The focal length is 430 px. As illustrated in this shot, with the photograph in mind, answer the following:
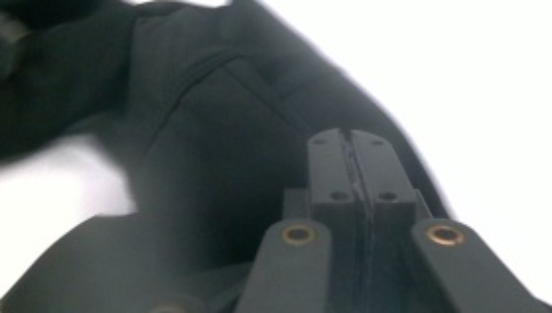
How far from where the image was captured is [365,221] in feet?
0.275

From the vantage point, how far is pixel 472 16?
10.74 inches

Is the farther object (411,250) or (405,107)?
(405,107)

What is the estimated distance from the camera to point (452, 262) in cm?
6.2

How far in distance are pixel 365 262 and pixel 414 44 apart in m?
0.209

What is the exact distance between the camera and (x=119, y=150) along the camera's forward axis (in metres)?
0.220

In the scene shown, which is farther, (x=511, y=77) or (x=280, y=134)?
(x=511, y=77)

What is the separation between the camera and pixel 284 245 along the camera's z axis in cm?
6.9

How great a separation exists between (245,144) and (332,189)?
7.7 cm

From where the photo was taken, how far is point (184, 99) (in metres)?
0.168

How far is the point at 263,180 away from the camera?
0.149 metres

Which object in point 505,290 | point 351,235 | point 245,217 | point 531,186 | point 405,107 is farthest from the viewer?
point 405,107

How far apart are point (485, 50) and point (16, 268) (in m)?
0.268

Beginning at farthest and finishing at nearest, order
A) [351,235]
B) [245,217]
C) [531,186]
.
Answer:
[531,186], [245,217], [351,235]

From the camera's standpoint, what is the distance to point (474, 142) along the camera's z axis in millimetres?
205

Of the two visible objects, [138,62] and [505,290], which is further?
[138,62]

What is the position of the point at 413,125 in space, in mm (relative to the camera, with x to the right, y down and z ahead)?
(71, -16, 217)

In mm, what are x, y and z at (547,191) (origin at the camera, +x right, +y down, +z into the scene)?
(121, 16, 183)

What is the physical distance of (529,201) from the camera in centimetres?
18.1

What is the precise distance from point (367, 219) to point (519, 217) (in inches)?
5.02

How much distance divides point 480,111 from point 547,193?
0.055 metres

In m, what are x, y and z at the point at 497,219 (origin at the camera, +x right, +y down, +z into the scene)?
(0.095, 0.027, 0.177)

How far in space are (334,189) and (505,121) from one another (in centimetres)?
16.7
